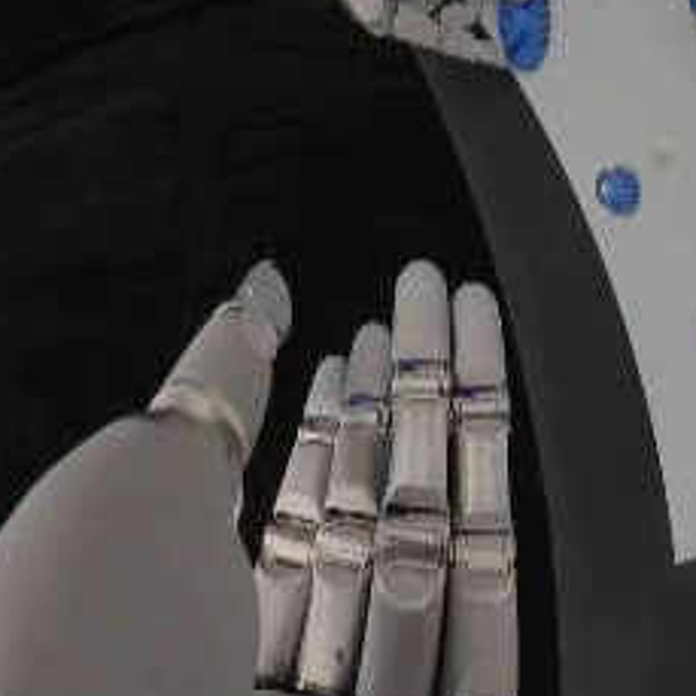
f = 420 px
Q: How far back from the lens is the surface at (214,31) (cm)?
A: 114
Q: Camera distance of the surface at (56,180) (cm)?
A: 84
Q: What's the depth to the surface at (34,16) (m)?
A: 1.10
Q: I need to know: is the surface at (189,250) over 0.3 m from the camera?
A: Yep.
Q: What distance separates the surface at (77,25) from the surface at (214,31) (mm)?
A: 577
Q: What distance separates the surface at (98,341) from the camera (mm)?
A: 644
